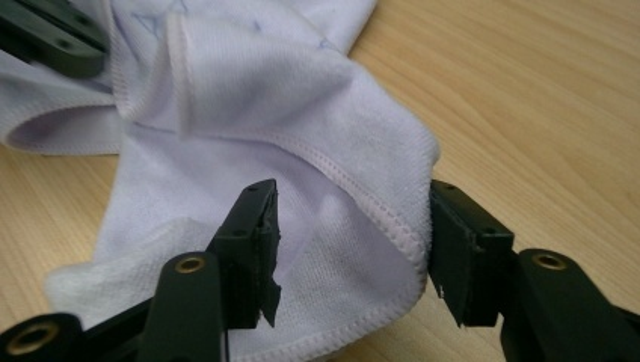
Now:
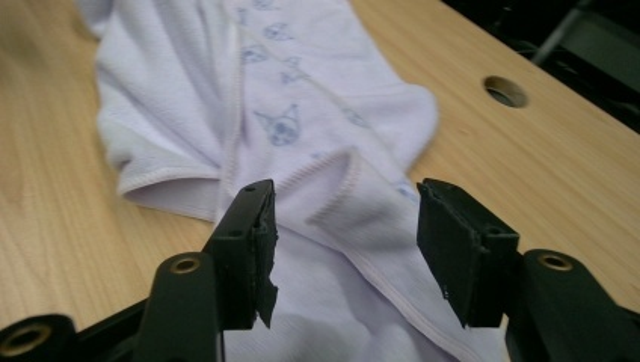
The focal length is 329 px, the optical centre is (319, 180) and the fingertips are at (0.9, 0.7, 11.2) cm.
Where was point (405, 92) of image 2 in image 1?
out of view
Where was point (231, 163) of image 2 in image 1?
[122, 83]
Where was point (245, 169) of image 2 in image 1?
[139, 84]
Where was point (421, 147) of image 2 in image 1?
[363, 18]
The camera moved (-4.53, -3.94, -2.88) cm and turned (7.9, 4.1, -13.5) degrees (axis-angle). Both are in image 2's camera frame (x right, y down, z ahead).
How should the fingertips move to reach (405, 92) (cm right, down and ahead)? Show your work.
In image 1: out of view, so can't triangulate
Depth by eye ≈ 27.0 cm
Right of the camera = (x - centre x) * depth / focal length = (405 - 319) * 27.0 / 329 = 7.1 cm
Down from the camera = (y - centre y) * depth / focal length = (92 - 180) * 27.0 / 329 = -7.2 cm
From the fingertips = (right, down, depth) - fingertips = (7.1, -7.2, 27.0) - (0.9, 0.7, 11.2) = (6.2, -7.9, 15.8) cm
Between the fingers? no
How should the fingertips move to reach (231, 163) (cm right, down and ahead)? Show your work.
In image 1: (122, 83)
Lens distortion: small
Corrected for the turn = (122, 83) rotated by (-7.9, -4.1, 13.5) degrees = (121, 82)
Parallax in x = 121 - 231 = -110 px
Pixels from centre = 121 - 319 = -198 px
Depth = (focal length * move right - pixels from centre * move ahead) / parallax = (329 * (-4.53) - (-198) * (-2.88)) / (-110) = (-1490.37 - 570.24) / (-110) = -2060.61 / (-110) = 18.7 cm
Right of the camera = (x - centre x) * depth / focal length = (231 - 319) * 18.7 / 329 = -5.0 cm
Down from the camera = (y - centre y) * depth / focal length = (163 - 180) * 18.7 / 329 = -1.0 cm
From the fingertips = (right, down, depth) - fingertips = (-5.0, -1.0, 18.7) - (0.9, 0.7, 11.2) = (-5.9, -1.7, 7.5) cm
Between the fingers? no
